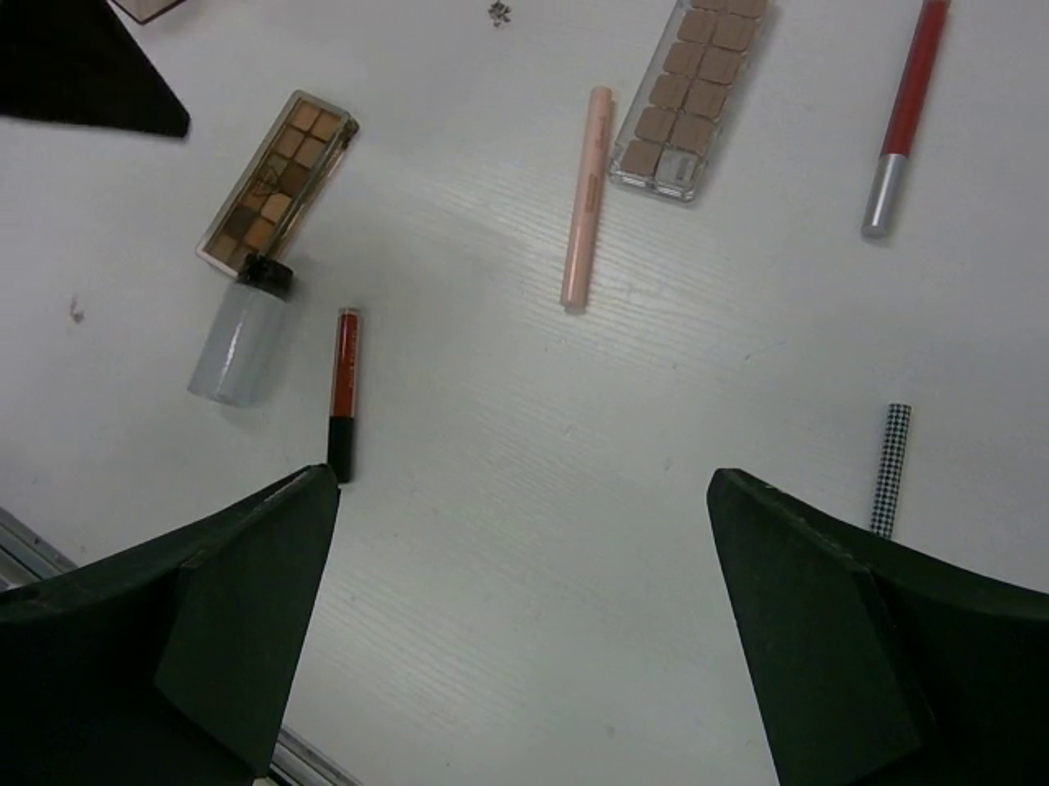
how long is the brown eyeshadow palette at column 304, row 146
(in millimetres) Answer in JSON. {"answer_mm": 127}
What's farther from the viewpoint: the brown eyeshadow palette at column 304, row 146 or the red pencil at column 915, row 81? Answer in JSON. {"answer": "brown eyeshadow palette"}
Estimate how far the red pencil at column 915, row 81 lies from the brown eyeshadow palette at column 304, row 146 in the physical scene. (in millimetres) Answer in JSON. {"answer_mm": 354}
